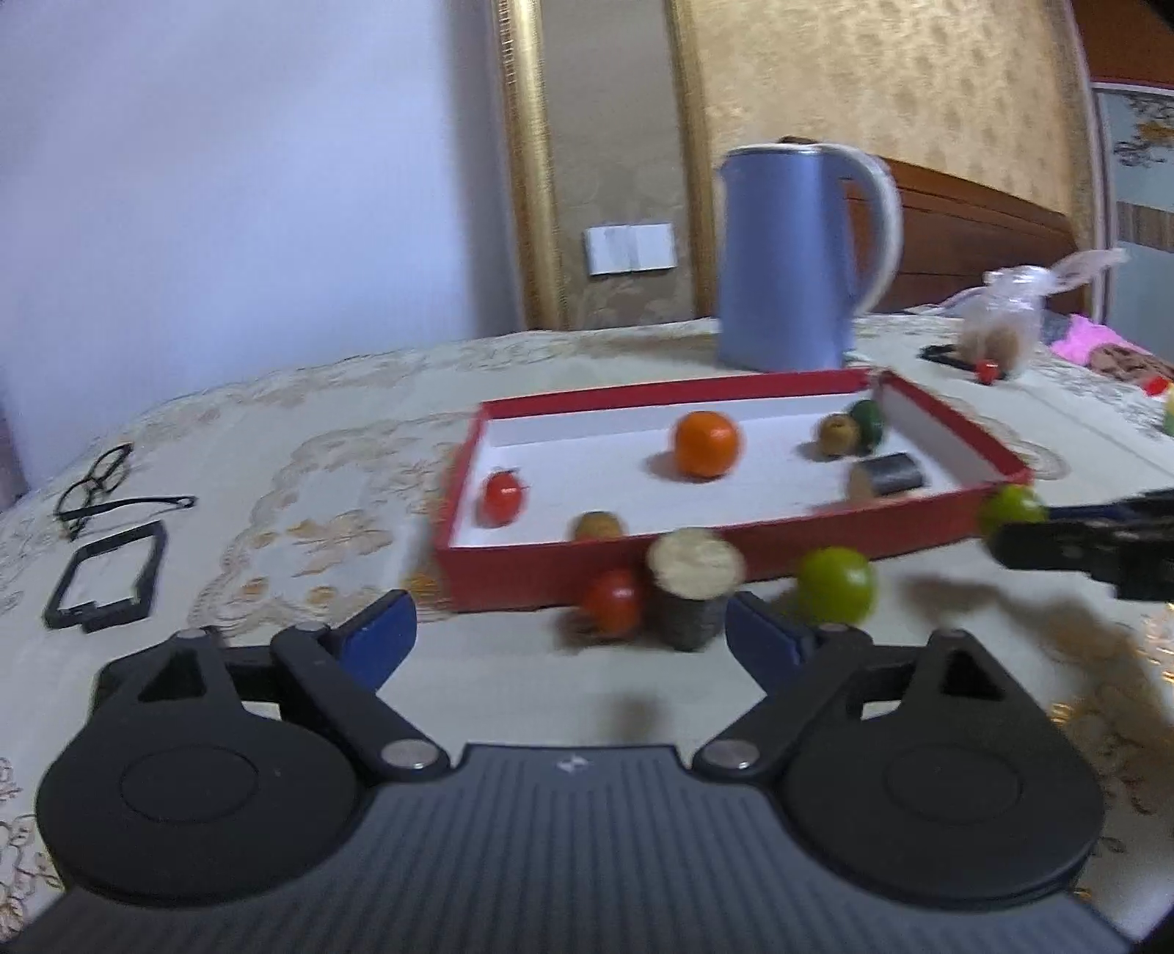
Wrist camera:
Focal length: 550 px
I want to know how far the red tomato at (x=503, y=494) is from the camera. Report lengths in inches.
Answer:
11.4 in
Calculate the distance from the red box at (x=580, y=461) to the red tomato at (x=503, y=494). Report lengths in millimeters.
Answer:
83 mm
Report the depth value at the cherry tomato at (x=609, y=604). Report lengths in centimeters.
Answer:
20.3 cm
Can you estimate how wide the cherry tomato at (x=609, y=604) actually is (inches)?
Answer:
0.9 in
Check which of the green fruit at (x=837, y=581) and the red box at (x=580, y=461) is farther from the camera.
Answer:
the red box
